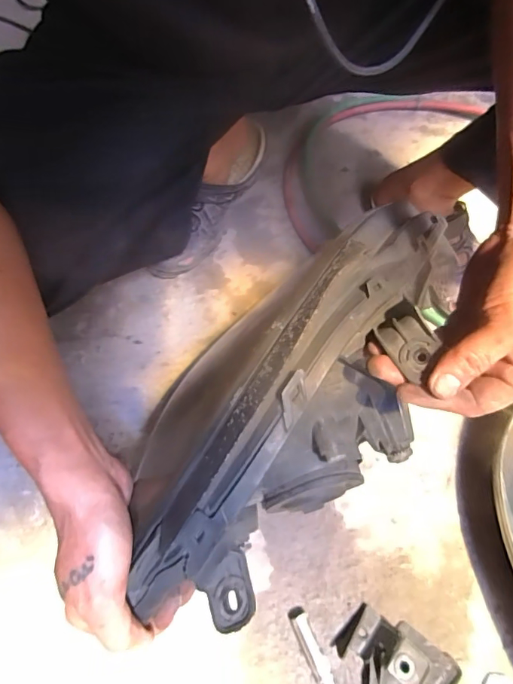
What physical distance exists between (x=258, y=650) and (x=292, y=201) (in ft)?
1.852

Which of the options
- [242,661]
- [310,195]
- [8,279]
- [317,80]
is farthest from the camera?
[310,195]

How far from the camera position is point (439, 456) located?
53.8 centimetres

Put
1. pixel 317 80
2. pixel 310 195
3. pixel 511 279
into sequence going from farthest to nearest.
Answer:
pixel 310 195
pixel 317 80
pixel 511 279

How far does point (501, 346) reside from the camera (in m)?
0.261

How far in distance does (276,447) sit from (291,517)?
259 millimetres

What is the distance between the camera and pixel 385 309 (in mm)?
334

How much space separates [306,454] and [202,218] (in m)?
0.375

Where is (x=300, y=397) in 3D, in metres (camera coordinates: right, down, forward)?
(0.030, 0.036, 0.306)

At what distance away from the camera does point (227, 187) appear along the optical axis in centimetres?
59.9

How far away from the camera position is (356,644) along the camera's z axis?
0.477 meters

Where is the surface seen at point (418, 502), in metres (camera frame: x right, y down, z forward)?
(0.185, 0.181, 0.528)

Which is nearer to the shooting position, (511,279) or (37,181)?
(511,279)

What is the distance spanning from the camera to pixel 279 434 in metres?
0.301

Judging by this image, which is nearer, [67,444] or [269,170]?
[67,444]

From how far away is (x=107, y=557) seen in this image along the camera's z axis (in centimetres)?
29.4

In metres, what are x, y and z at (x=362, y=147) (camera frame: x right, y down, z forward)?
(0.176, -0.323, 0.715)

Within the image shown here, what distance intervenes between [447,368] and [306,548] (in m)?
0.323

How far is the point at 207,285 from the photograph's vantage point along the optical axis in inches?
24.83

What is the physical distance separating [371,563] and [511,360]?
1.070ft

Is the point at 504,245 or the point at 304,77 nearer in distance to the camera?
the point at 504,245

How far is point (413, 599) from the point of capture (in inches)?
19.53

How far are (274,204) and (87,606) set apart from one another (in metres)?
0.551
